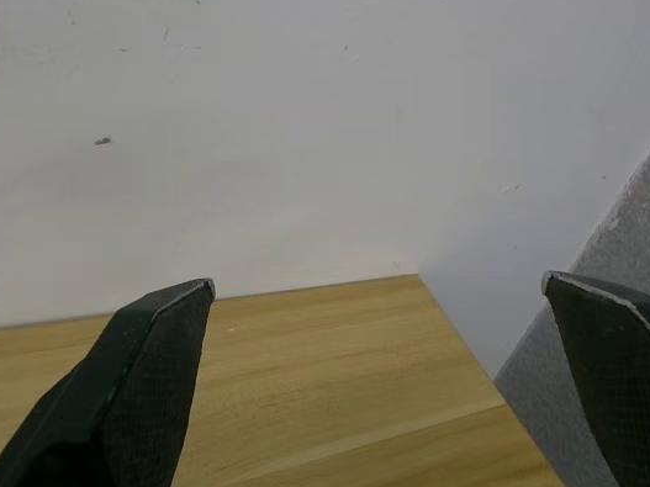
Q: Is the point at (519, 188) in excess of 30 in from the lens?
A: no
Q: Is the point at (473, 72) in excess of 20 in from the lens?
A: no
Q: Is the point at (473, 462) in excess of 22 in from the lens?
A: no
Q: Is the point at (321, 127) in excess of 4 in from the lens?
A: yes
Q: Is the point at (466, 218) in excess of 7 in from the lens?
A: yes
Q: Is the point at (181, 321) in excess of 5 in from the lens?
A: no
